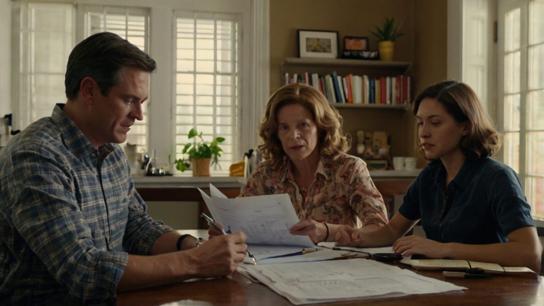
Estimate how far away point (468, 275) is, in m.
1.176
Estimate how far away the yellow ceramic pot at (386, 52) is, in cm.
444.1
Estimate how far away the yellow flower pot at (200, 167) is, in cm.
418.0
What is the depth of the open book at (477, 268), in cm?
122.7
